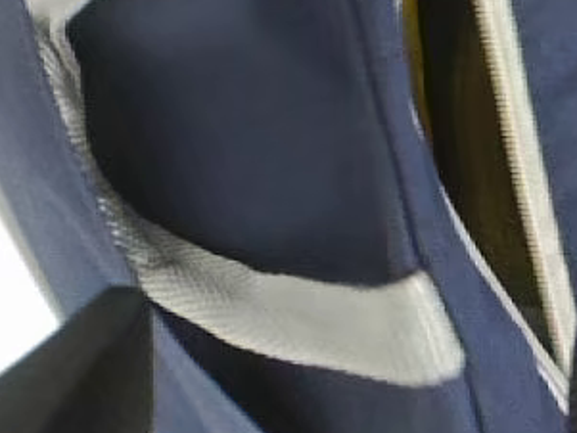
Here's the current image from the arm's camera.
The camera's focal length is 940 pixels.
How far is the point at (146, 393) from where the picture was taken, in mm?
That's 120 mm.

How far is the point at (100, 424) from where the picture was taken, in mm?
That's 102 mm.

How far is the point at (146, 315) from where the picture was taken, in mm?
That's 118 mm.

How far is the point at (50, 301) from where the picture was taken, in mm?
That's 336 mm.

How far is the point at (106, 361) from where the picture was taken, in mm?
That's 101 mm.

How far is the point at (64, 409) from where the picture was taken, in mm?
That's 91 mm.

